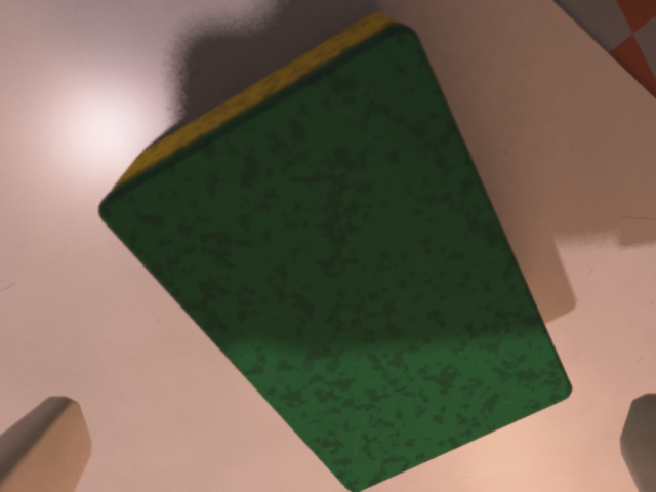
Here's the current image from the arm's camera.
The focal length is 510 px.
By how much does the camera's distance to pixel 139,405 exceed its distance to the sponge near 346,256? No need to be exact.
The gap is 54 millimetres.
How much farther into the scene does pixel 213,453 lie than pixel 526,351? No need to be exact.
Roughly 51 millimetres farther from the camera.
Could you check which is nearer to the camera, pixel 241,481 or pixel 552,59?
I'd say pixel 552,59.
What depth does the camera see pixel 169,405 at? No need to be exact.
Estimated at 159 millimetres.
